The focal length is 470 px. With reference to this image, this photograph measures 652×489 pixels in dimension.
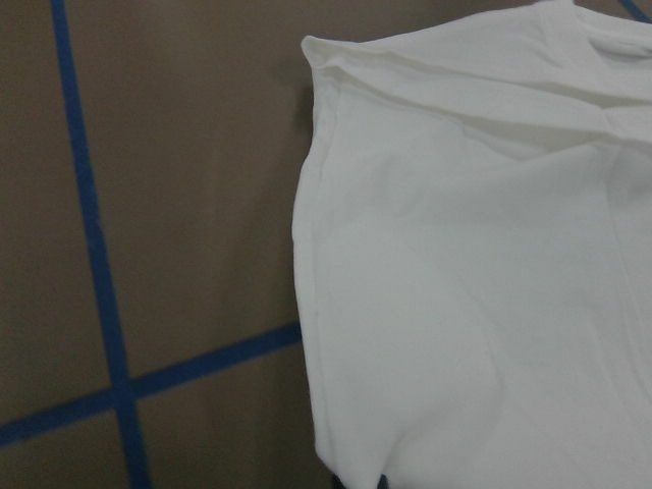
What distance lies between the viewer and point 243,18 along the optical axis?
33.5 centimetres

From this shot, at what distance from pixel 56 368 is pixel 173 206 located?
0.331 ft

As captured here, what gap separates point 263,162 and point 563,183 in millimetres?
173

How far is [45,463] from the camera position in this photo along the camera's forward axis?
0.684 feet

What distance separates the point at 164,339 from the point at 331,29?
0.23 meters

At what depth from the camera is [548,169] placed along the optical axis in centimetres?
27.0

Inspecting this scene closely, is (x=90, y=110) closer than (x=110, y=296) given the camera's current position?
No

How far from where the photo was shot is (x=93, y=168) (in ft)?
0.92

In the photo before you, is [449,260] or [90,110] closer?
[449,260]

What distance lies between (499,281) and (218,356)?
0.483 feet

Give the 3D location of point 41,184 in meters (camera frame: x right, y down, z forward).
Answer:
(-0.166, -0.036, 0.274)

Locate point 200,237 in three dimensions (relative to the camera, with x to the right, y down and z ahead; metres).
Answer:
(-0.069, -0.005, 0.259)

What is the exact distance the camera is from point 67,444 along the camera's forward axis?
215mm

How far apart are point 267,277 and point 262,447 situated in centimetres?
8.3

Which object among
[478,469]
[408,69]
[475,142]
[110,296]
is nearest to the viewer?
[478,469]

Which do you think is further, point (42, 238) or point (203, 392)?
point (42, 238)

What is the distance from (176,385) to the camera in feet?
0.73

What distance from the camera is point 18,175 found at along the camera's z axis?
0.28 metres

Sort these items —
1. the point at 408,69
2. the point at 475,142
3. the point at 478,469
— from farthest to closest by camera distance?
the point at 408,69 > the point at 475,142 > the point at 478,469

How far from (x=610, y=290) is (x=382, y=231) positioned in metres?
0.12

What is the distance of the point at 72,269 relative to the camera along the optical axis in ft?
0.82

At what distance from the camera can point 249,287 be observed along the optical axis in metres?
0.25

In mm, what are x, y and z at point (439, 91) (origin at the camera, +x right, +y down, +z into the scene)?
(71, -98, 297)
